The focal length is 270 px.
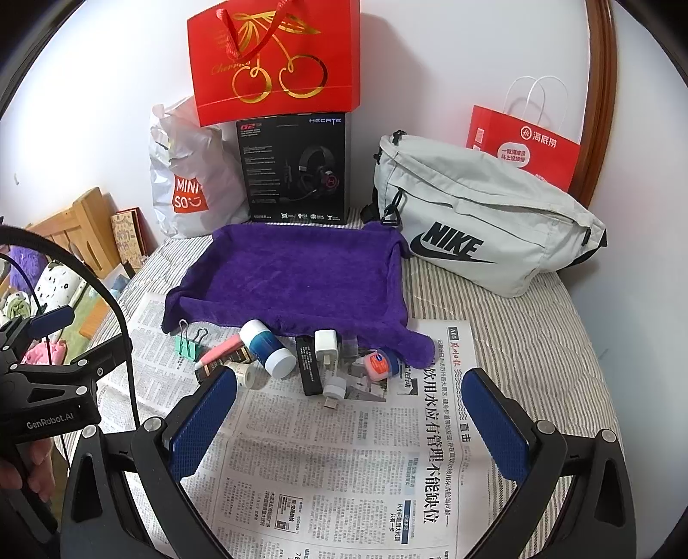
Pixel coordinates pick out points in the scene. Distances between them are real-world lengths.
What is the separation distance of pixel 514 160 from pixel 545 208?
0.158 m

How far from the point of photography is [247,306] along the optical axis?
0.369 m

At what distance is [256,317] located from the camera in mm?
323

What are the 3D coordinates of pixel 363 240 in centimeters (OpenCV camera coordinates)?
(2.5, -9.3, 45.4)

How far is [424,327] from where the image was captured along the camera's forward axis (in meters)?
0.347

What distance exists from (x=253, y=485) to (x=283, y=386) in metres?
0.123

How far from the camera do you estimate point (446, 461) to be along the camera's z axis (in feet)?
0.704

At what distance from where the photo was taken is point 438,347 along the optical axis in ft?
1.057

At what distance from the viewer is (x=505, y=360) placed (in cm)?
30.7

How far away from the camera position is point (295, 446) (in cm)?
23.1

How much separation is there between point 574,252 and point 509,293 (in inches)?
5.43

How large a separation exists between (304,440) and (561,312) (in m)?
0.466

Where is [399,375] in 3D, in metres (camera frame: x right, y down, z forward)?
(0.060, 0.098, 0.299)

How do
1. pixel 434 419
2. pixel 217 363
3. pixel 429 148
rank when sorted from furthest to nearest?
pixel 429 148 → pixel 217 363 → pixel 434 419

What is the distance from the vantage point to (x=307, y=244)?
470 millimetres

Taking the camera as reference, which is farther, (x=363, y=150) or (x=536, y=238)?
(x=363, y=150)

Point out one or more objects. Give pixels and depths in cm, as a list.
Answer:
- small white plug (333, 389): 26.4 cm
- black stick (308, 366): 29.6 cm
- pink tin (379, 364): 28.8 cm
- white charger (326, 345): 30.1 cm
- red paper bag (523, 144): 35.1 cm

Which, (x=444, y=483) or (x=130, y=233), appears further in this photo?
(x=130, y=233)
